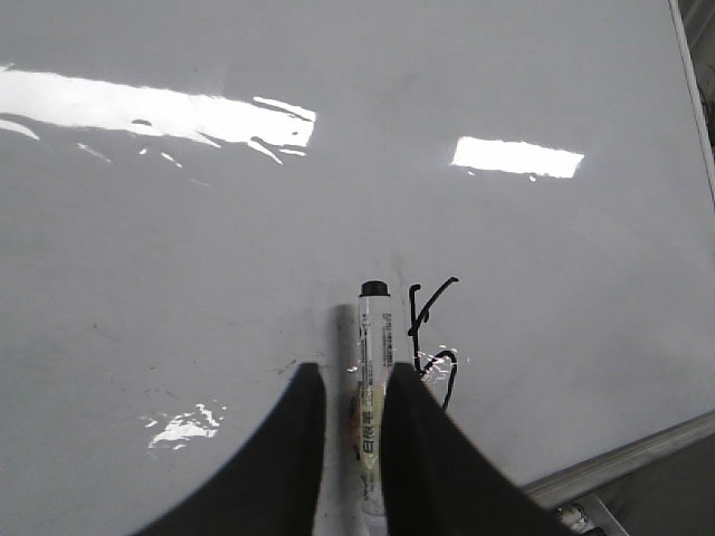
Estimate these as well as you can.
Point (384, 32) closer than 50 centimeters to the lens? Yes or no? Yes
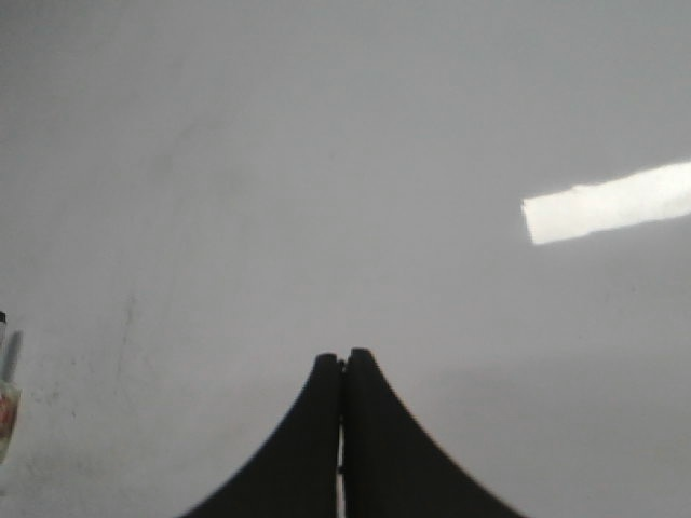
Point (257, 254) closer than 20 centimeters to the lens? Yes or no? No
